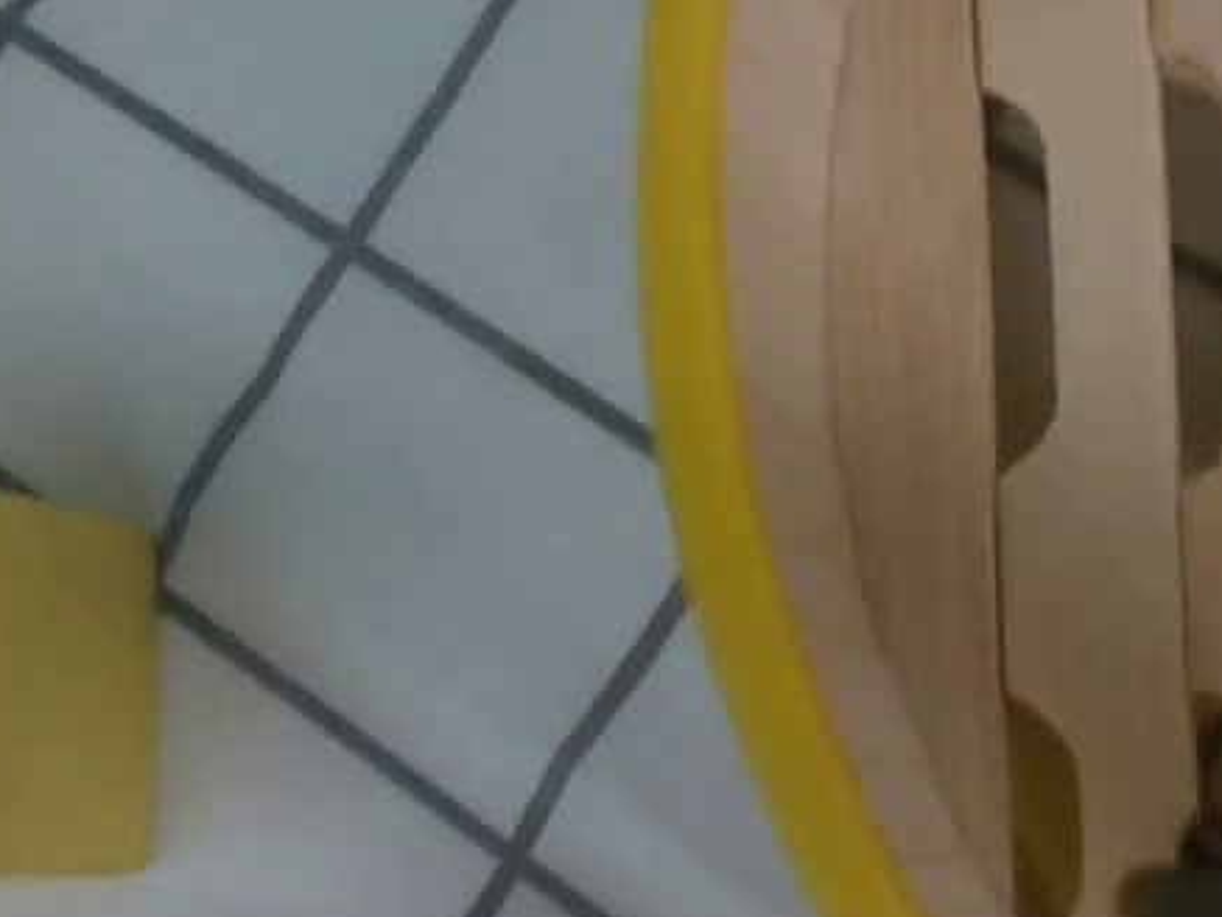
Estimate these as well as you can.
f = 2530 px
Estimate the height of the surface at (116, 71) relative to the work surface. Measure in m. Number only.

0.000

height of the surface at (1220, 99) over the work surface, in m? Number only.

0.027

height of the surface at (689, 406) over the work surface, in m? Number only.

0.066

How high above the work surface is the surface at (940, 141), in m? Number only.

0.030

